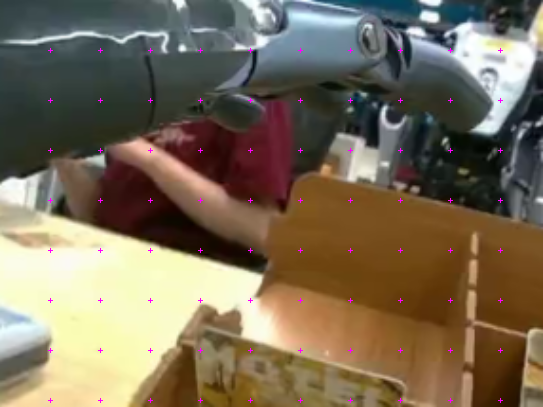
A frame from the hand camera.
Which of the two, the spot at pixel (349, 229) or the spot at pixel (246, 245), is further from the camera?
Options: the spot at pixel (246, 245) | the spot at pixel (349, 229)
the spot at pixel (246, 245)
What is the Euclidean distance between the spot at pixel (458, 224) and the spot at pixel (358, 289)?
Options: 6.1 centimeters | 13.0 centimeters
6.1 centimeters
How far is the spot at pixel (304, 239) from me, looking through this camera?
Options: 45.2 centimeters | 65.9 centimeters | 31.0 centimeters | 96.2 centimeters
31.0 centimeters
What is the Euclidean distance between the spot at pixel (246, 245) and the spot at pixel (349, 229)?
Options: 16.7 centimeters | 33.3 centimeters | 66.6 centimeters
66.6 centimeters
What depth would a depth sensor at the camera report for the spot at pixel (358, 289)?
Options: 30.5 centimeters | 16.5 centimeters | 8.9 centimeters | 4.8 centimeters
30.5 centimeters
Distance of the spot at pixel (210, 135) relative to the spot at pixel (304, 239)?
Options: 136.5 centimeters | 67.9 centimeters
67.9 centimeters
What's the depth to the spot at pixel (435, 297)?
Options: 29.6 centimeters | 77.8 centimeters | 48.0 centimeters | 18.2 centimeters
29.6 centimeters
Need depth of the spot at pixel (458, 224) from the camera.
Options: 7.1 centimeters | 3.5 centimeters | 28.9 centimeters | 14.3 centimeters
28.9 centimeters
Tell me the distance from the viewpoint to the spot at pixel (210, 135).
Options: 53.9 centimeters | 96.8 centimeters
96.8 centimeters
